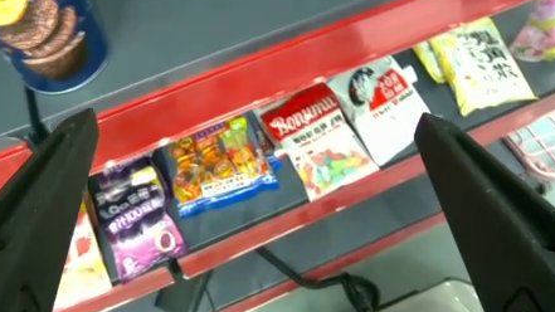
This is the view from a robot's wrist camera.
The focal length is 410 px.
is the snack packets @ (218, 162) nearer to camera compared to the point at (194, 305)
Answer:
Yes.
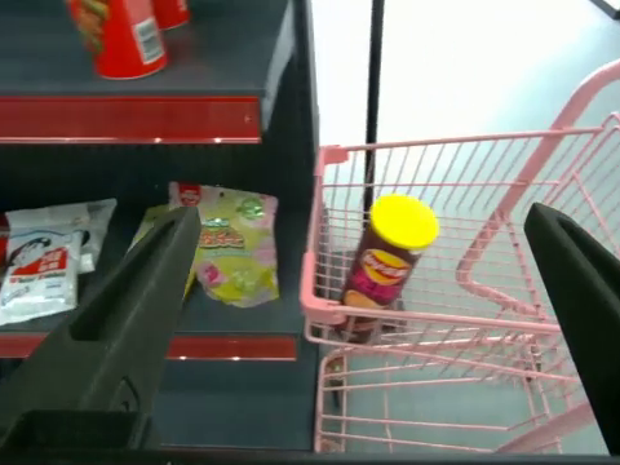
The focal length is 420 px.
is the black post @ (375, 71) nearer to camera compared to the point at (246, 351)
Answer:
No.
